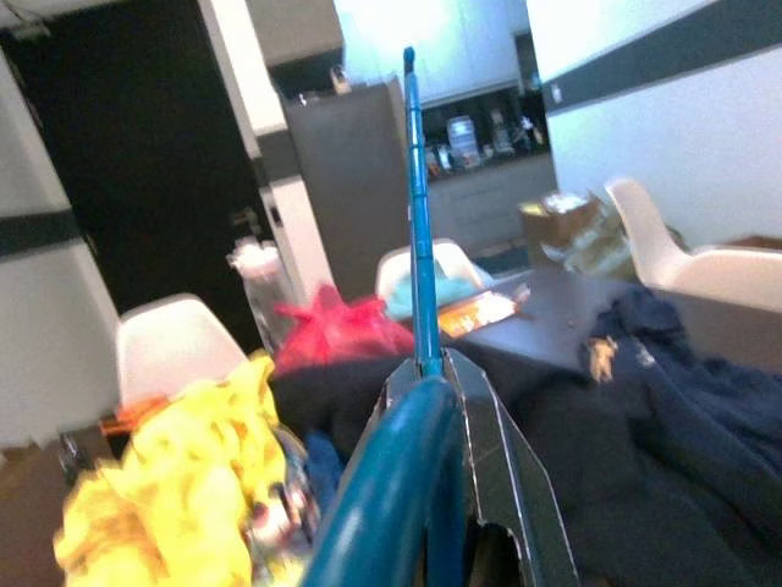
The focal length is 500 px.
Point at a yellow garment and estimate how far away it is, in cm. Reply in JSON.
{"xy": [155, 519], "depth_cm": 32.9}
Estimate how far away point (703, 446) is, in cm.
34.9
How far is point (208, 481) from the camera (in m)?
0.355
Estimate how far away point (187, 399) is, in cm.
47.9
